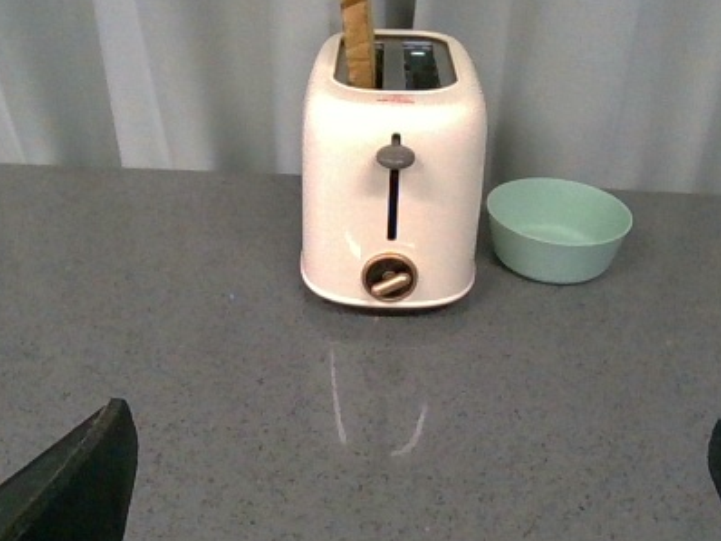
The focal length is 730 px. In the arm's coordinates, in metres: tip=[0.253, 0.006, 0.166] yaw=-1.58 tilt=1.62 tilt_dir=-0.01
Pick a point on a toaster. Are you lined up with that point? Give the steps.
Toaster: pixel (395, 151)
Where the gripper would land if lowered straight down: below the picture
Error right in the picture ~ 0.021 m
Error up in the picture ~ 0.357 m
Picture right, in the arm's axes = (cos(yaw), sin(yaw)) = (cos(-1.58), sin(-1.58)) = (-0.009, -1.000)
Picture up, in the arm's axes = (-sin(yaw), cos(yaw)) = (1.000, -0.009)
Move = error right * picture right + error up * picture up = 0.021 * (-0.009, -1.000) + 0.357 * (1.000, -0.009) = (0.357, -0.024) m
Target = tip + move = (0.253, 0.006) + (0.357, -0.024) = (0.610, -0.018) m
Length of the move = sqrt(0.357**2 + (-0.024)**2) = 0.358 m
Lined up (within 0.02 m)? 0.358 >= 0.02, so no
